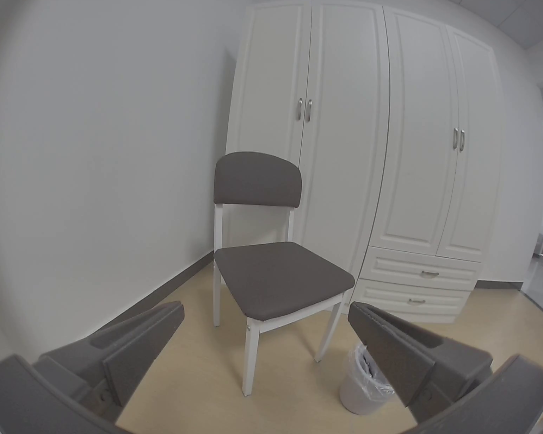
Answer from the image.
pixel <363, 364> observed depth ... 44 cm
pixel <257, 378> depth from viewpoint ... 55 cm
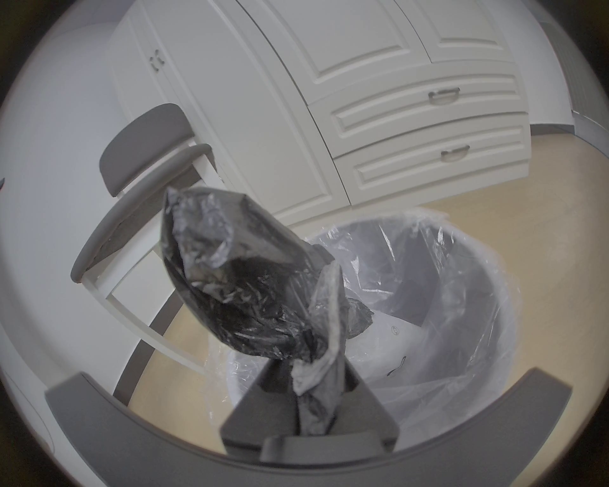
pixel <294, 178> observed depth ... 56 cm
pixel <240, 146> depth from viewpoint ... 52 cm
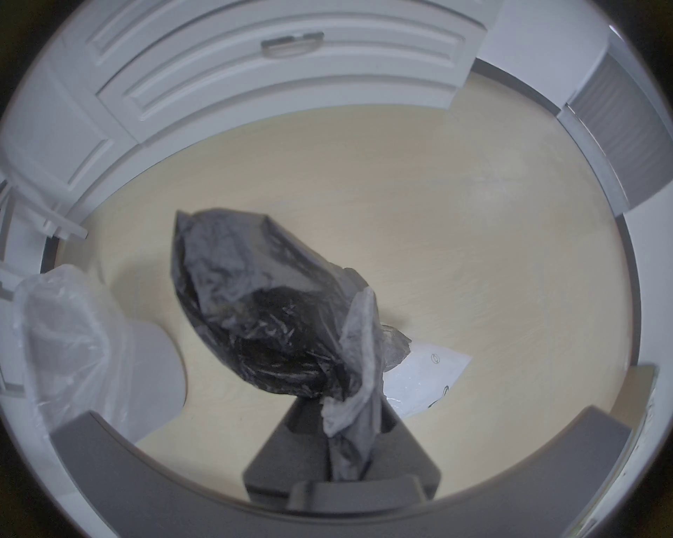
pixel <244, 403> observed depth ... 21 cm
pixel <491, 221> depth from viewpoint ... 28 cm
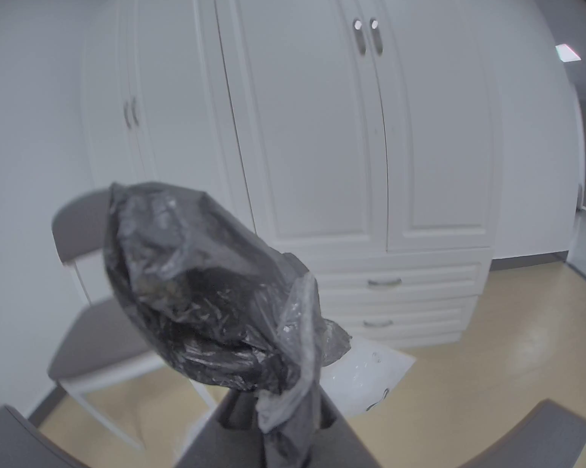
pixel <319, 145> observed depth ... 51 cm
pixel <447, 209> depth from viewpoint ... 50 cm
